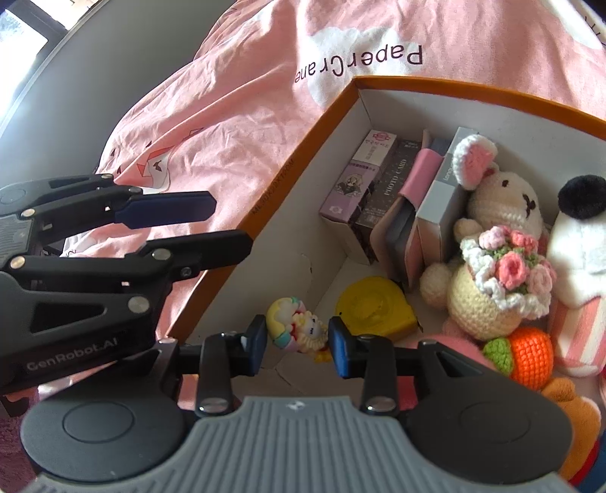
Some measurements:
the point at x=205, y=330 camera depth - 0.155 m.
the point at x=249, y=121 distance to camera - 0.319 m.
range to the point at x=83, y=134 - 0.908 m.
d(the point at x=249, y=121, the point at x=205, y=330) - 0.266 m.
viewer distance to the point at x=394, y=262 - 0.181 m.
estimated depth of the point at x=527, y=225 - 0.130 m.
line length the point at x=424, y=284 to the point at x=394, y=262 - 0.025 m.
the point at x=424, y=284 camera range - 0.173 m.
